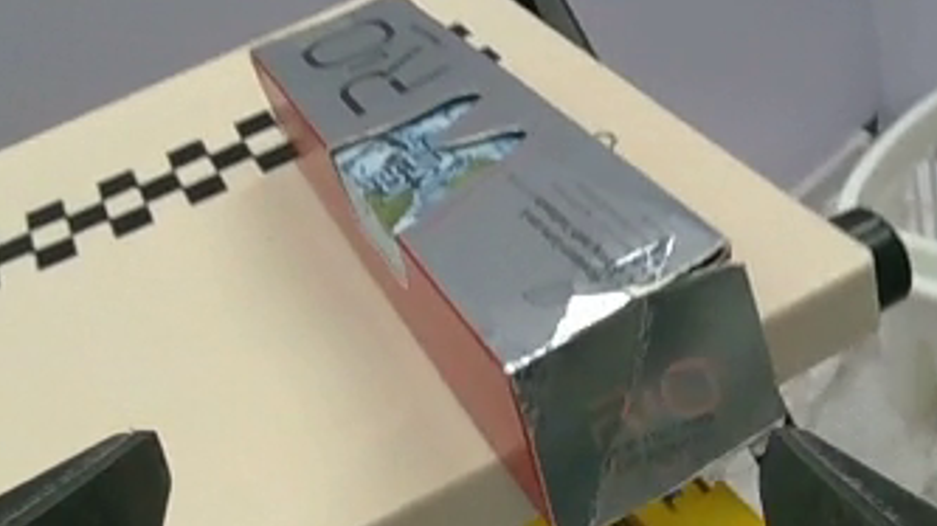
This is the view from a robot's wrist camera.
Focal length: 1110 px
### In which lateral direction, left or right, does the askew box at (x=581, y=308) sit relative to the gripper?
right

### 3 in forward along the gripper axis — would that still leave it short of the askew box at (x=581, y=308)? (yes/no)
no

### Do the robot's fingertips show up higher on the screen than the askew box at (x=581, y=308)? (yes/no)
no

